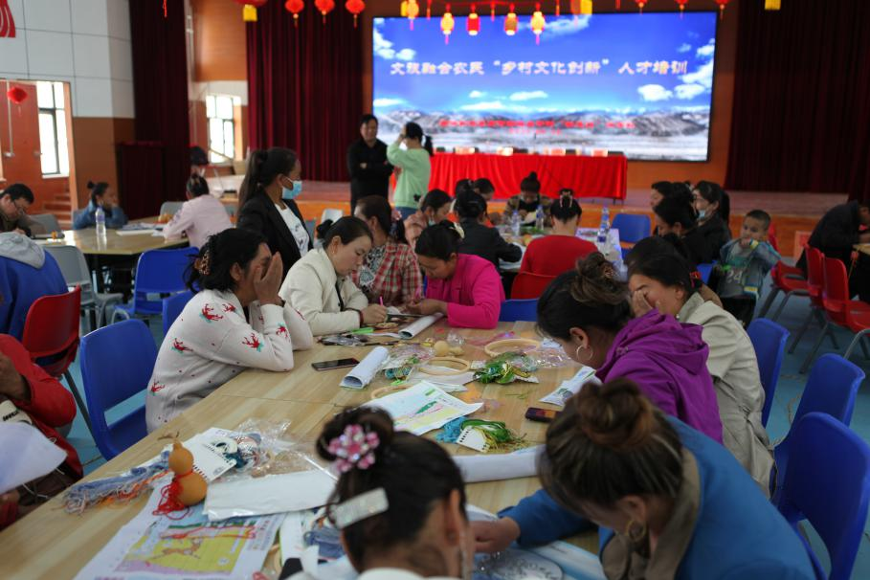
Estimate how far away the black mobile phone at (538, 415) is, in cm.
199.8
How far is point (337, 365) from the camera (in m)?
2.482
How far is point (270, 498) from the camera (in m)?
1.546
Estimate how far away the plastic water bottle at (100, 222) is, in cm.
562.9
